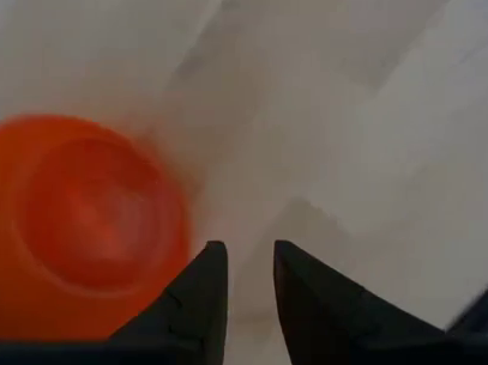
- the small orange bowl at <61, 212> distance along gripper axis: 107 millimetres
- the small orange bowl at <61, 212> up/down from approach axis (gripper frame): 32 millimetres down
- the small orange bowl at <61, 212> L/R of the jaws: left
